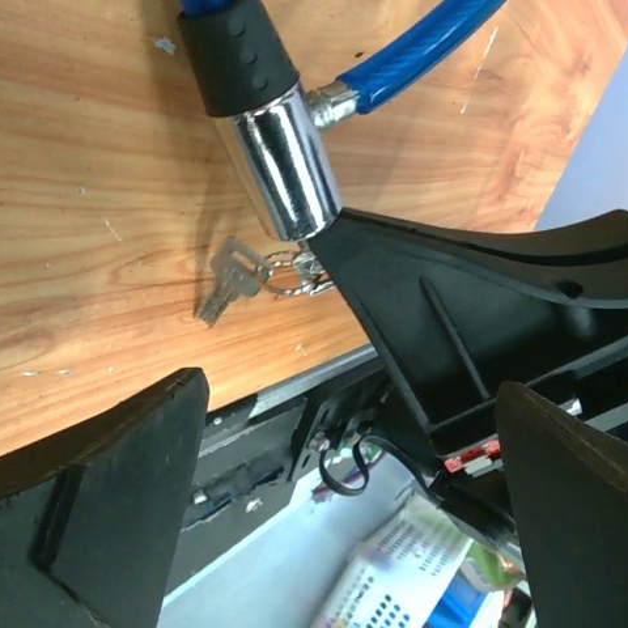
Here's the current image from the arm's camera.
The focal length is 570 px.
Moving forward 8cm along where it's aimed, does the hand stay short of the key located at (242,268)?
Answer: No
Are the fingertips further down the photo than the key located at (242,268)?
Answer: Yes
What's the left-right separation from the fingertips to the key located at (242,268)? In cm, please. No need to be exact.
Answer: 4cm left
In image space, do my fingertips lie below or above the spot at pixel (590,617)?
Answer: Above
